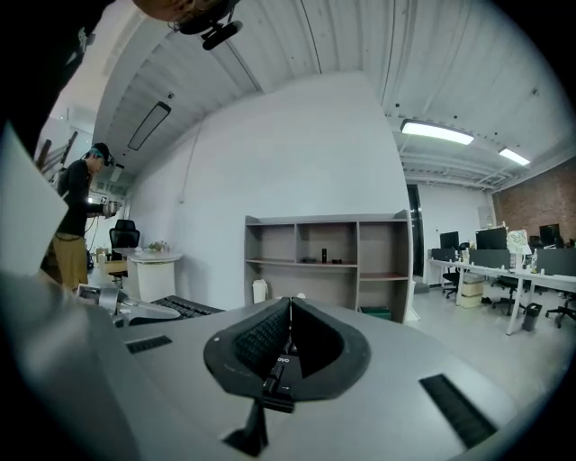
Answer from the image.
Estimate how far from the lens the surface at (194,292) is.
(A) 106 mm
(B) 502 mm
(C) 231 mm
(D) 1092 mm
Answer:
(D) 1092 mm
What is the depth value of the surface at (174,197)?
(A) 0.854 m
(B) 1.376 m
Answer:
(B) 1.376 m
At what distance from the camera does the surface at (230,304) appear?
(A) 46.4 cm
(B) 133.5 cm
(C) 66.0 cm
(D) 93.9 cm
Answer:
(D) 93.9 cm
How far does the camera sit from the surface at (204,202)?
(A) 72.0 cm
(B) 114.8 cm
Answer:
(B) 114.8 cm
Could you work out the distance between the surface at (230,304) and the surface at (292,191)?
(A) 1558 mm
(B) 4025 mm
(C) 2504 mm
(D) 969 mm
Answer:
(D) 969 mm
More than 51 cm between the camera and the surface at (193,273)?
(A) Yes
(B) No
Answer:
(A) Yes
